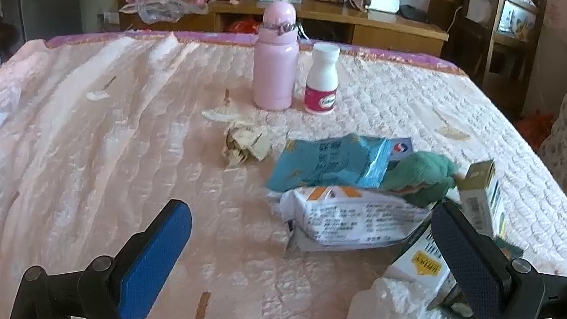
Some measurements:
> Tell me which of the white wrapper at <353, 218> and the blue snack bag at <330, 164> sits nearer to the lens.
The white wrapper.
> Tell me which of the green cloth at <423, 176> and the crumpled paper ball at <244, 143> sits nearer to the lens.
The green cloth.
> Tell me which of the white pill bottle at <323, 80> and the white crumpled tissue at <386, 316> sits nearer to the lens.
The white crumpled tissue.
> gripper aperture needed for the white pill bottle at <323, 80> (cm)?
Approximately 4.6cm.
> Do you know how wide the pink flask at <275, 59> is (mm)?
Approximately 65mm.
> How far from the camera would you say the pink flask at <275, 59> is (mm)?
Approximately 403mm.
